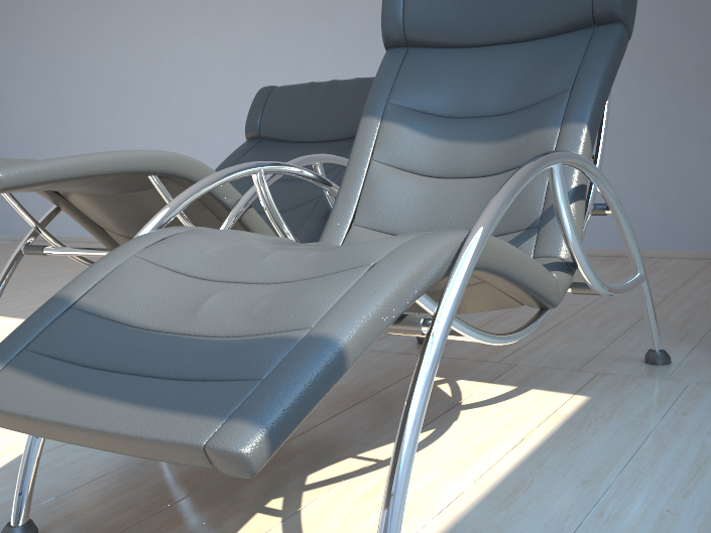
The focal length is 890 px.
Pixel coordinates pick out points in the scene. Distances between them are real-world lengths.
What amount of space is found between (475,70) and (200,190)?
934 millimetres

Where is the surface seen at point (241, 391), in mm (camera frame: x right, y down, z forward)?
(-155, 170, 1213)

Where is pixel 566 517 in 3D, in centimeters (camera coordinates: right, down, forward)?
(39, 46, 168)

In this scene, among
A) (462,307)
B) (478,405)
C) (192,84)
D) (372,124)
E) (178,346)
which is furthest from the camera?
(192,84)

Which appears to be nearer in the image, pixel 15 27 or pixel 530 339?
pixel 530 339

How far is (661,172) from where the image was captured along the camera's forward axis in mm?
4693

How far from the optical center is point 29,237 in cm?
281

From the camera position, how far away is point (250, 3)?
5838 mm

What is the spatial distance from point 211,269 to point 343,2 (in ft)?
13.8

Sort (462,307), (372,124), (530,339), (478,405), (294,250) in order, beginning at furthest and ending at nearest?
(530,339) > (372,124) > (478,405) > (462,307) > (294,250)

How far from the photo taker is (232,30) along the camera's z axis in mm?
5948

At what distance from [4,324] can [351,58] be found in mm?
2758

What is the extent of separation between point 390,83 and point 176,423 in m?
1.63

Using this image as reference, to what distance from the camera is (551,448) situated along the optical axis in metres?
2.04

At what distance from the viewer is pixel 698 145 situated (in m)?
4.58

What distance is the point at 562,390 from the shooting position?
2.48 metres

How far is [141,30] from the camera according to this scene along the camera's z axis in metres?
6.35

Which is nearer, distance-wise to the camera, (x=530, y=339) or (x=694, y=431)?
(x=694, y=431)

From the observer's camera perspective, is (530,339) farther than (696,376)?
Yes

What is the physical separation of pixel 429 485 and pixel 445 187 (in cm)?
83

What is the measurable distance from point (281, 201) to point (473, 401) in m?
1.18

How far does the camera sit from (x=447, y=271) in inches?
58.2

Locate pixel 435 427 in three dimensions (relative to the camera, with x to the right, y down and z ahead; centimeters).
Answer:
(20, 40, 221)
